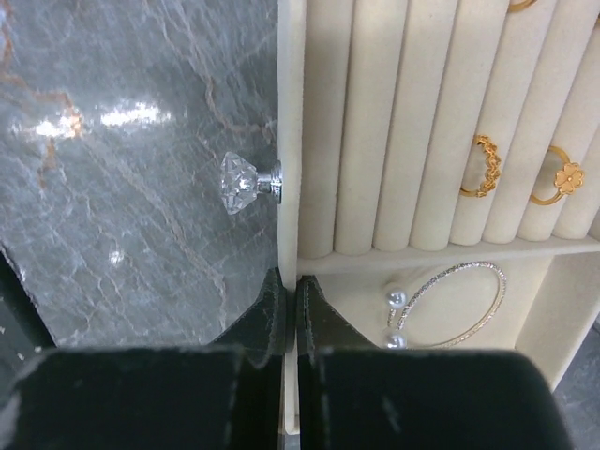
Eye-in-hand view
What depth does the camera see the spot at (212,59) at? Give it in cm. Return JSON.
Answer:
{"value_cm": 11.1}
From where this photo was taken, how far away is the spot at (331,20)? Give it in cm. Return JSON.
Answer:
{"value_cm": 10.2}
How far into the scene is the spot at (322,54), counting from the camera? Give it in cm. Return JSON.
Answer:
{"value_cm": 10.6}
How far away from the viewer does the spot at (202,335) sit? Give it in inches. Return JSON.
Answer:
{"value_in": 6.6}
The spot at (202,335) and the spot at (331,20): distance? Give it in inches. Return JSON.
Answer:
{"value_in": 5.4}
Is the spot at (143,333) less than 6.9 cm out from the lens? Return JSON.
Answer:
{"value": false}
